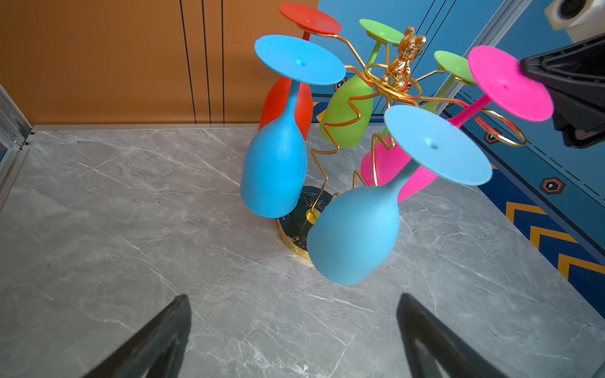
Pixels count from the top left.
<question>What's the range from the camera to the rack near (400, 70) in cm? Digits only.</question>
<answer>21.9</answer>
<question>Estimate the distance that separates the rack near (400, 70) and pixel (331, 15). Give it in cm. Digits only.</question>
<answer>37.9</answer>
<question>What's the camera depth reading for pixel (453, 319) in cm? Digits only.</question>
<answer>39.7</answer>
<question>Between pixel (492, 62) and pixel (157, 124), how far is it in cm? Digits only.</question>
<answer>63.5</answer>
